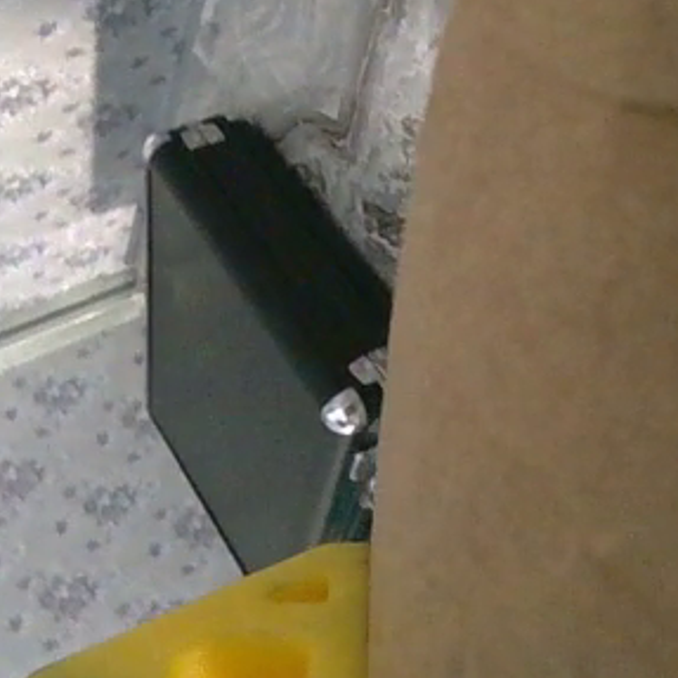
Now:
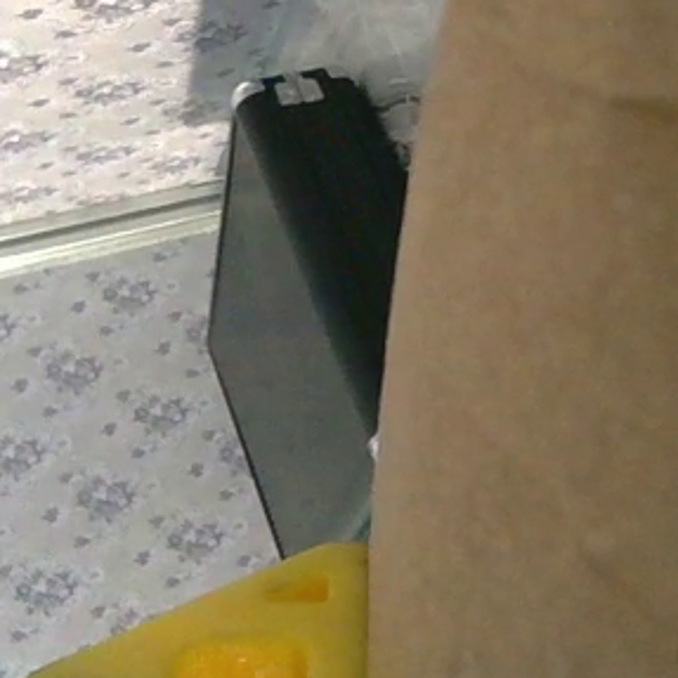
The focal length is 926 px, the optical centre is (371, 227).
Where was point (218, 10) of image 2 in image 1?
[111, 92]
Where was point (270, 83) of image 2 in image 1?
[176, 133]
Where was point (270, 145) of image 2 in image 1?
[187, 189]
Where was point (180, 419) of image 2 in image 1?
[130, 504]
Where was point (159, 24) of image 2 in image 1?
[59, 112]
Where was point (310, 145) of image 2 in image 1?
[224, 181]
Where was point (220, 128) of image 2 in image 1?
[125, 212]
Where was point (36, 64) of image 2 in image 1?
out of view
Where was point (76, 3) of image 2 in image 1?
out of view
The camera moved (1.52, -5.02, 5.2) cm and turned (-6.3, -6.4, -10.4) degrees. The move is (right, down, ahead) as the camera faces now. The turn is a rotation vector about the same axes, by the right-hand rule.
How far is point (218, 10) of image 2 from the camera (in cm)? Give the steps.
In image 1: (111, 92)
Lens distortion: small
With the camera's turn undone = (111, 92) rotated by (6.3, 6.4, 10.4) degrees = (252, -45)
Parallax in y = -45 - 10 = -55 px
Pixels from centre = -45 - 227 = -272 px
Depth = (focal length * move down - pixels from centre * move ahead) / parallax = (926 * (-5.02) - (-272) * 5.2) / (-55) = (-4648.52 - (-1414.4)) / (-55) = -3234.12 / (-55) = 58.8 cm
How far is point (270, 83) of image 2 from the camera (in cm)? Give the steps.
In image 1: (176, 133)
Lens distortion: small
With the camera's turn undone = (176, 133) rotated by (6.3, 6.4, 10.4) degrees = (308, 7)
Parallax in y = 7 - 83 = -76 px
Pixels from centre = 7 - 227 = -220 px
Depth = (focal length * move down - pixels from centre * move ahead) / parallax = (926 * (-5.02) - (-220) * 5.2) / (-76) = (-4648.52 - (-1144)) / (-76) = -3504.52 / (-76) = 46.1 cm
